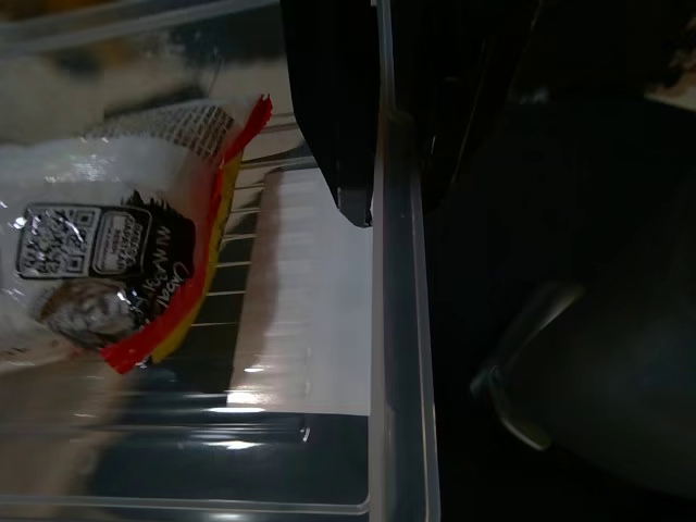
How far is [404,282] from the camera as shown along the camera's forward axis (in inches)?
3.17

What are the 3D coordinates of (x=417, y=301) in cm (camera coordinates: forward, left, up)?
(8.0, -1.2, -0.8)

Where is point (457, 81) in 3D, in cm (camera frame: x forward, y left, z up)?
(6.6, -1.6, 2.6)

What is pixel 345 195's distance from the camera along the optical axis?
0.08 meters

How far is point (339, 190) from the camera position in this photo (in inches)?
3.21

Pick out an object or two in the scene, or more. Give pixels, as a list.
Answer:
- printed packet (120,261)

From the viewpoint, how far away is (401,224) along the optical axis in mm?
81

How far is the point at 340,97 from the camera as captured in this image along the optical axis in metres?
0.07

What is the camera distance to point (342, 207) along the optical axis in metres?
0.09

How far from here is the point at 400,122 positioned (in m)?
0.08

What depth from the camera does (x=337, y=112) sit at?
6.8cm
